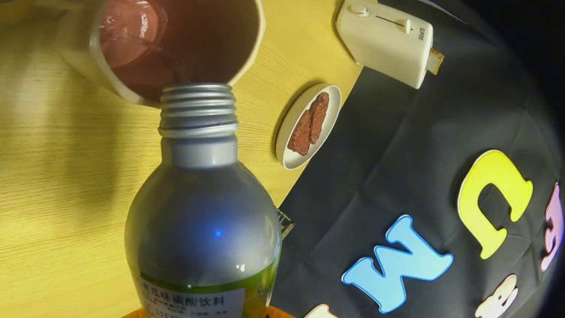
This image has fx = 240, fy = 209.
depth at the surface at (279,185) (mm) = 592
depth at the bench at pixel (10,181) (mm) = 115
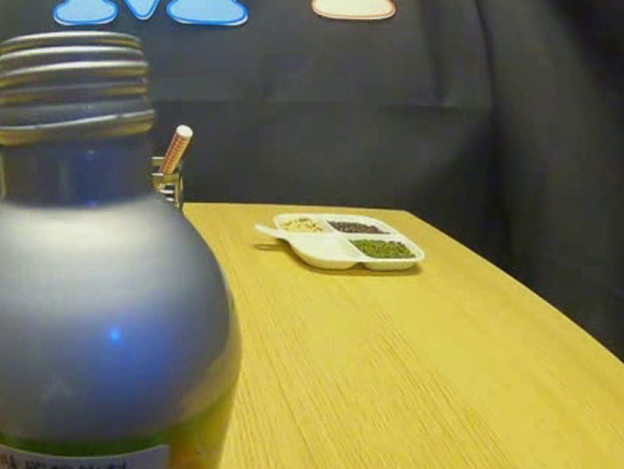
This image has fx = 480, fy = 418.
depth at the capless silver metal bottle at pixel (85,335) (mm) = 65
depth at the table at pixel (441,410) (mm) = 276
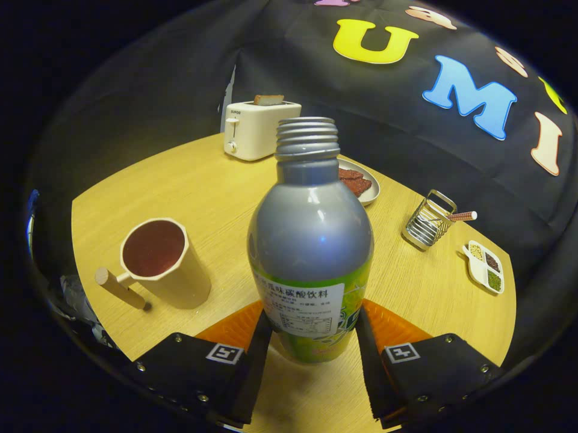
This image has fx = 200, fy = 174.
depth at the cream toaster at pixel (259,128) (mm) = 436
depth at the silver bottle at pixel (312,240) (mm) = 75
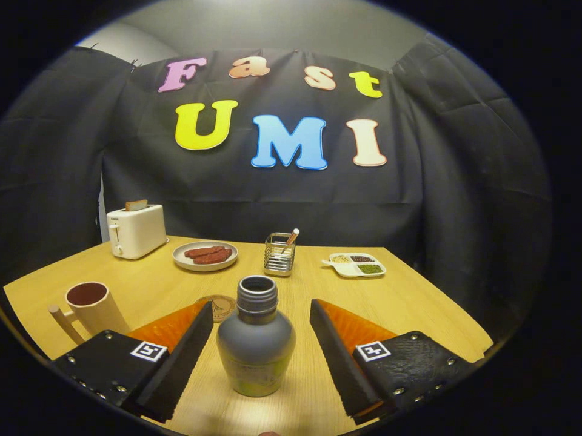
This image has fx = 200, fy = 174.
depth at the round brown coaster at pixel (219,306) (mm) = 326
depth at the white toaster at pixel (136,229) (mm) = 475
